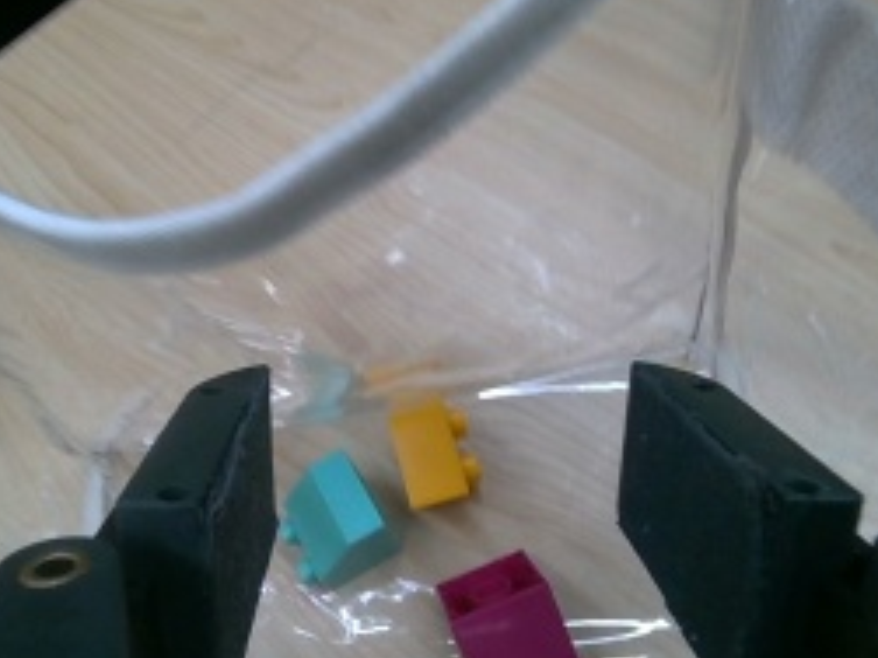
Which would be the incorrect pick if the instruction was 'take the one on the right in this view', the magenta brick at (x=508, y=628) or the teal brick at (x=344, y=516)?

the teal brick

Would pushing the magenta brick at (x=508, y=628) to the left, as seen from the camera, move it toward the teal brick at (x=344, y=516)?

yes

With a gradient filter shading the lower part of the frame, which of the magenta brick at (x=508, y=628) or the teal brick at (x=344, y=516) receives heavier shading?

the magenta brick

